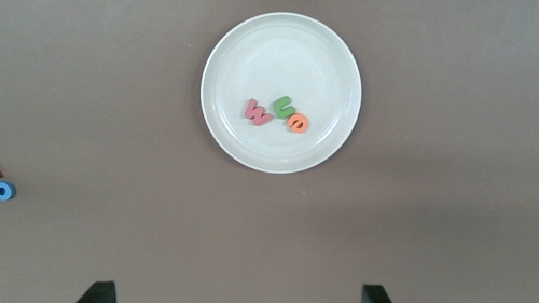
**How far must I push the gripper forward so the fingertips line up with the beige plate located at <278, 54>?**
37.5 cm.

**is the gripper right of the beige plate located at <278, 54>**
Nope.

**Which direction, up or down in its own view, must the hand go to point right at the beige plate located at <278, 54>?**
Up.

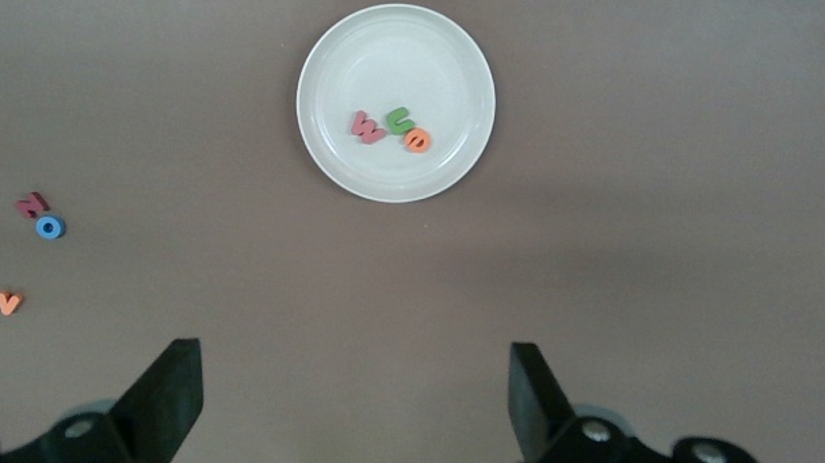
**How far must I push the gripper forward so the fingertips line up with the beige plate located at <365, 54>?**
38.3 cm.

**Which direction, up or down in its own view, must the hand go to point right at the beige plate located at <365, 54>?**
Up.

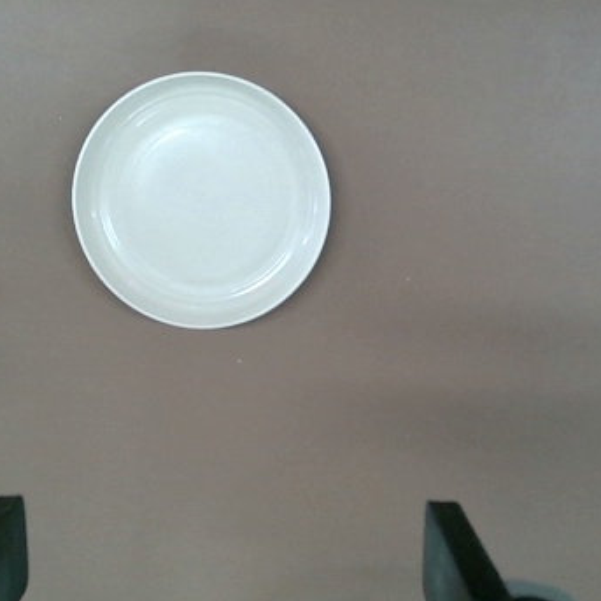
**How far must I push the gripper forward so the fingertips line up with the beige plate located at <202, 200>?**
38.9 cm.

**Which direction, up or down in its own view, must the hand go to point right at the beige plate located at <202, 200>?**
Up.

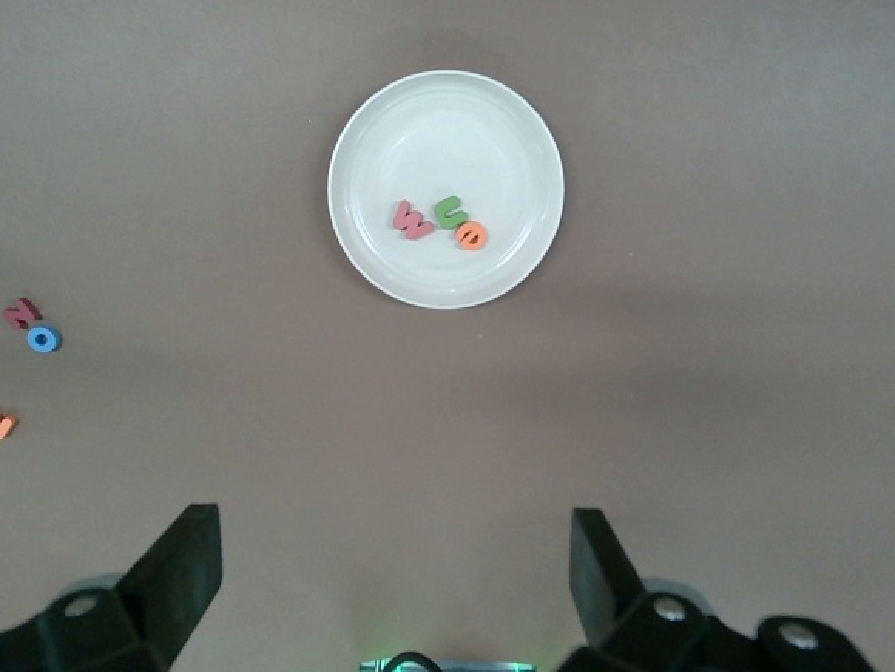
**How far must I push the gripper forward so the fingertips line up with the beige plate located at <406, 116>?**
35.7 cm.

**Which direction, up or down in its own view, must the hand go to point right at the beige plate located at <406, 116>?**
Up.

